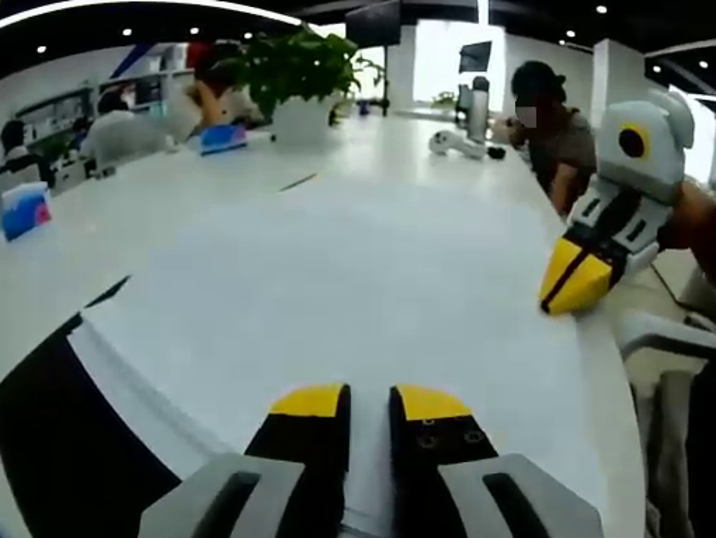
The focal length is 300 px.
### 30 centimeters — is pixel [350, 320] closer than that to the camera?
Yes

